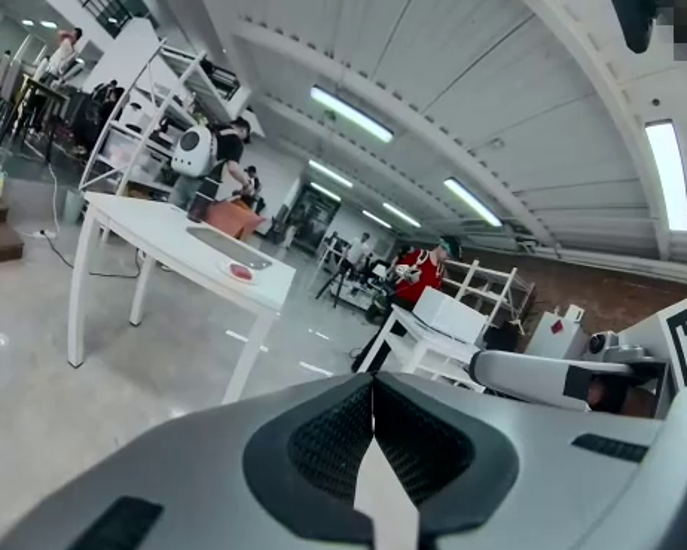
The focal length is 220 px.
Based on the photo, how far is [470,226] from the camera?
428.4cm

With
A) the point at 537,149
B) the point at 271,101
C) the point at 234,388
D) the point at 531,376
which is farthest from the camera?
the point at 271,101

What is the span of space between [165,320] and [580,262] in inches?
188.36

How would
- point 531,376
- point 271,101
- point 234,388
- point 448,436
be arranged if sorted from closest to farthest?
point 448,436, point 531,376, point 234,388, point 271,101

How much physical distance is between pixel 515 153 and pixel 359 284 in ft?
11.291

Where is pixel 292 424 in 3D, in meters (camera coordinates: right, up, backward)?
(-0.019, -0.053, -0.074)

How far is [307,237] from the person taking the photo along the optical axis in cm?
528.7

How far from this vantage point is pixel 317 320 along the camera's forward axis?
9.648 ft

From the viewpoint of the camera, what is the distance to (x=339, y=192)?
5.023 meters

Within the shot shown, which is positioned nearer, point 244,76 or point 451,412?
point 451,412

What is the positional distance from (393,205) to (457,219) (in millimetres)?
1499

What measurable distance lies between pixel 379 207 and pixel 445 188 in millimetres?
1695

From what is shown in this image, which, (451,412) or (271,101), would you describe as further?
(271,101)

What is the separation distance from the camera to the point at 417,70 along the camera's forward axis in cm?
165.0

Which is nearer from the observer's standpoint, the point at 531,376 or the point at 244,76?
the point at 531,376

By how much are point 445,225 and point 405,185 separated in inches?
57.05

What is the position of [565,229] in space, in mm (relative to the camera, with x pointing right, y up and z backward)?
(3362, 648, -2428)

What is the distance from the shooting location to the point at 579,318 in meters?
1.859

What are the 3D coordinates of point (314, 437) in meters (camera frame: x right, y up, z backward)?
(-0.012, -0.061, -0.076)

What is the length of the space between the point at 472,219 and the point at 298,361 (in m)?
4.374

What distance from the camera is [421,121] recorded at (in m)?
2.247

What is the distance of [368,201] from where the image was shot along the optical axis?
502.1 centimetres

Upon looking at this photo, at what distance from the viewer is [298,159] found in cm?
498.3
